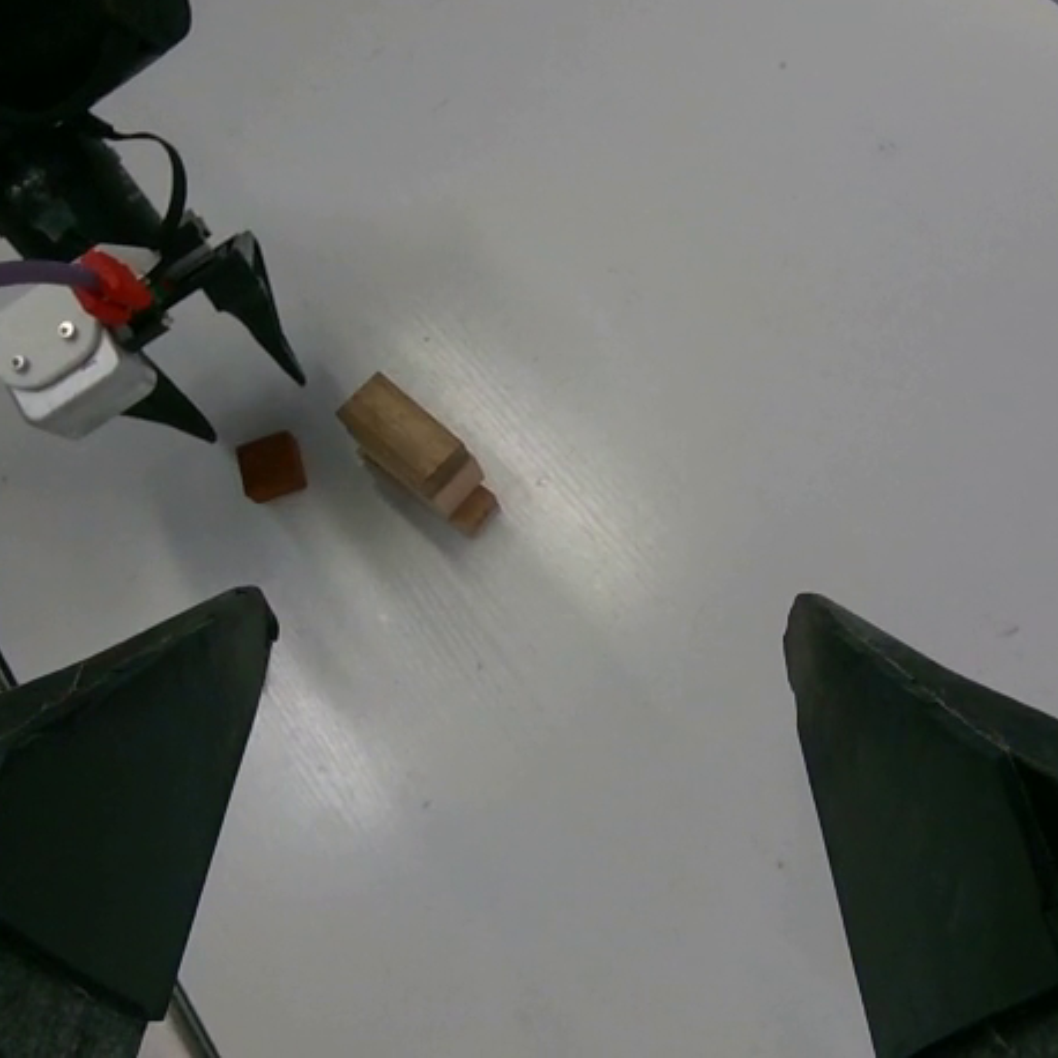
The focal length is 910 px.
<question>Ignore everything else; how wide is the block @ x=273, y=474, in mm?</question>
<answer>33 mm</answer>
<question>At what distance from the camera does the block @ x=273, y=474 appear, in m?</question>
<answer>0.477 m</answer>
